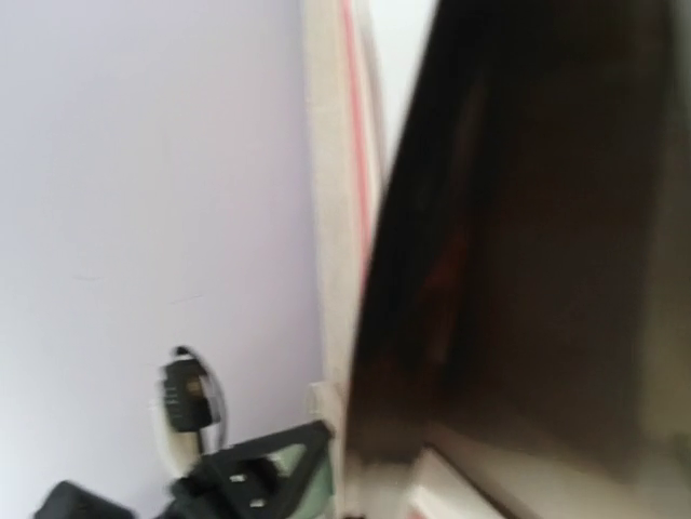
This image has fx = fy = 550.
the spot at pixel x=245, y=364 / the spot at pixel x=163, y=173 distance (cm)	25.6
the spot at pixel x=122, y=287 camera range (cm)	63.8
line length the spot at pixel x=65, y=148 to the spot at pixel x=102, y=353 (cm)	25.1
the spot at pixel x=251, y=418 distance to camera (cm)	68.8
